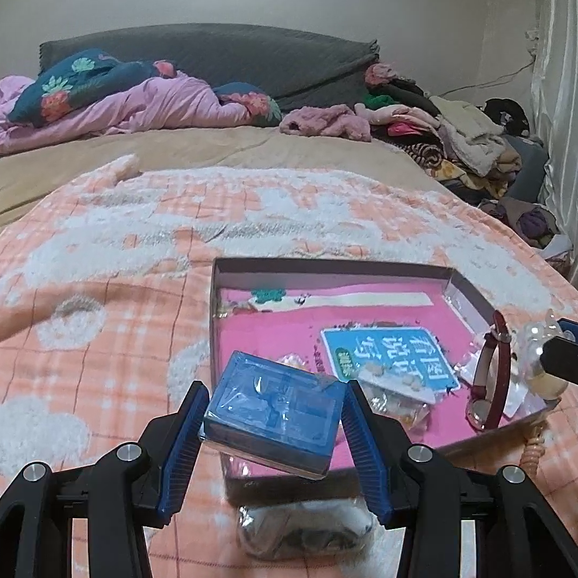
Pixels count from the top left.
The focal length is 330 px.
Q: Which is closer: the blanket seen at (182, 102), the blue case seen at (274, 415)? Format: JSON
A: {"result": "blue case"}
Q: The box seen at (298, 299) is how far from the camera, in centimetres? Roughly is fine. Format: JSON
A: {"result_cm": 35}
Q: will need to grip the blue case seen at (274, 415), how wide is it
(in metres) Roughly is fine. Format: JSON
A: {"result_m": 0.04}
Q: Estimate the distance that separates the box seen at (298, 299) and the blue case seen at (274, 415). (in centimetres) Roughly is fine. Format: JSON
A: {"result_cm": 26}
